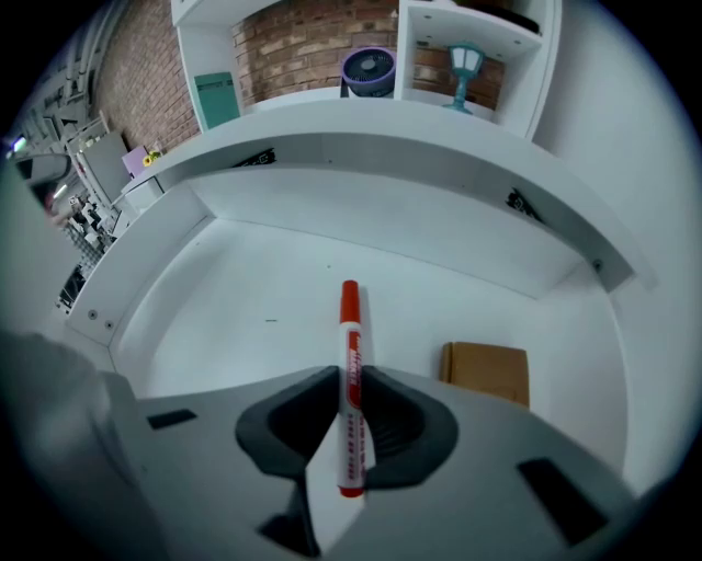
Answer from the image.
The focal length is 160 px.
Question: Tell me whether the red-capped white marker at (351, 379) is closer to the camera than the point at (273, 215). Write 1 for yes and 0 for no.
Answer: 1

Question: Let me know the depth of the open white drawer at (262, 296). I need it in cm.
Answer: 14.3 centimeters

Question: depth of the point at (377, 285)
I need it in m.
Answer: 0.148 meters

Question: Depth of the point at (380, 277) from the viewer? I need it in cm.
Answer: 15.3 centimeters

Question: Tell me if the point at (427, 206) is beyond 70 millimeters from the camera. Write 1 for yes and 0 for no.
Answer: 1

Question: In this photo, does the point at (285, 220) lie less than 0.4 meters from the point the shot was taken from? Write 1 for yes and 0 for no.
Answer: 1

